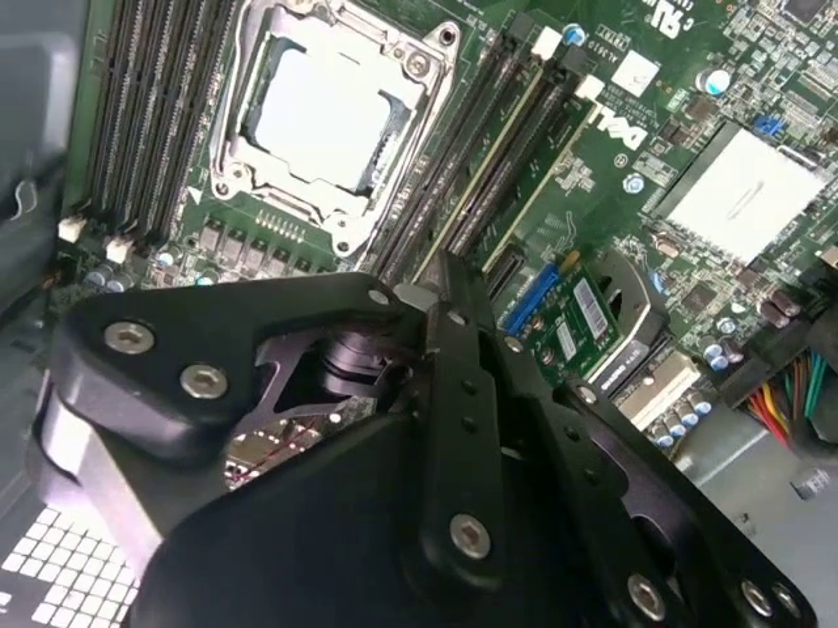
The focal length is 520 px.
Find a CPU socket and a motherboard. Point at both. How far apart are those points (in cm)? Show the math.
CPU socket: pixel (330, 105), depth ≈ 19.2 cm
Motherboard: pixel (623, 157), depth ≈ 20.5 cm
Gap in the image plane ≈ 11.5 cm
Depth gap = 20.5 - 19.2 = 1.3 cm
Total distance = sqrt(gap in the image plane^2 + depth gap^2) = sqrt(11.5^2 + 1.3^2) = 11.6 cm
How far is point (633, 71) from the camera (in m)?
0.188
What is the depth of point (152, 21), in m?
0.184
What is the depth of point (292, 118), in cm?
19.5
